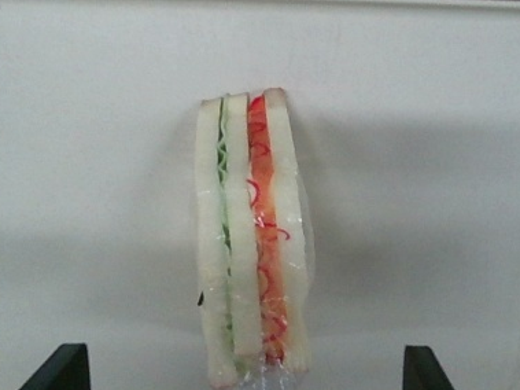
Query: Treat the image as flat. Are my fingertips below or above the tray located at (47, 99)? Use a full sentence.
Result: In the image, the fingertips are below the tray located at (47, 99).
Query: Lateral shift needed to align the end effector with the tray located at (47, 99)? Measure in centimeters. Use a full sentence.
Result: The off-center distance of the tray located at (47, 99) from the gripper centerline is 12.0 cm to the left.
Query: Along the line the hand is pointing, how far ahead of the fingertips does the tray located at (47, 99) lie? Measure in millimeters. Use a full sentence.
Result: For the fingertips to be even with the tray located at (47, 99), the arm must advance 142 mm.
